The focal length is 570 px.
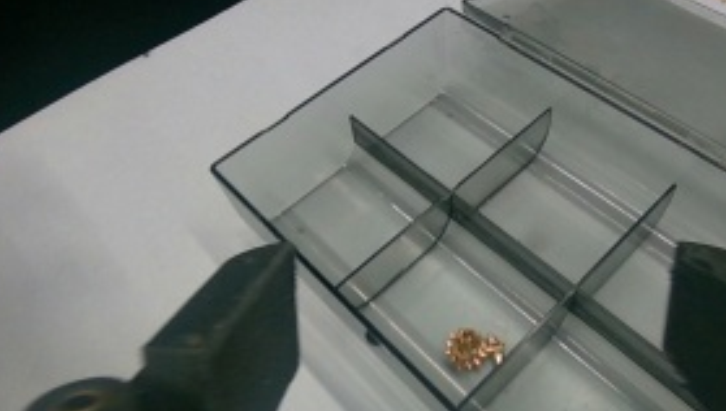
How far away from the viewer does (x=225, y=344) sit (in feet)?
0.225

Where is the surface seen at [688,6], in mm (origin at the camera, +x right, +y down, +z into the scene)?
(163, -101, 273)

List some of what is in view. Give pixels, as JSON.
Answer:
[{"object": "box", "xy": [269, 198]}]

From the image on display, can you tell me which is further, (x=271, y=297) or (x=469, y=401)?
(x=469, y=401)

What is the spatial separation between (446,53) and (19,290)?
8.16 inches

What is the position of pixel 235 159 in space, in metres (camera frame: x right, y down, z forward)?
(-0.045, -0.016, 0.214)

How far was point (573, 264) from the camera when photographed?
0.209 m

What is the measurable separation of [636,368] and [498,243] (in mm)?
65

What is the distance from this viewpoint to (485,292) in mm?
208

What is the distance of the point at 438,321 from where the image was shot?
20.5 centimetres

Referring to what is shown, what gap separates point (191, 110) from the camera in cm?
29.8

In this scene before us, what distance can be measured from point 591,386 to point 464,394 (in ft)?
0.143

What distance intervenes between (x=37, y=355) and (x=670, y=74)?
0.279 meters

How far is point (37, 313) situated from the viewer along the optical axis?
24.2cm

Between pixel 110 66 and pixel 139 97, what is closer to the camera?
pixel 139 97

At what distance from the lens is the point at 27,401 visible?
0.718 feet

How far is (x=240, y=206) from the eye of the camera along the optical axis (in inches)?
8.15

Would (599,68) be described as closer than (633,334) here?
No
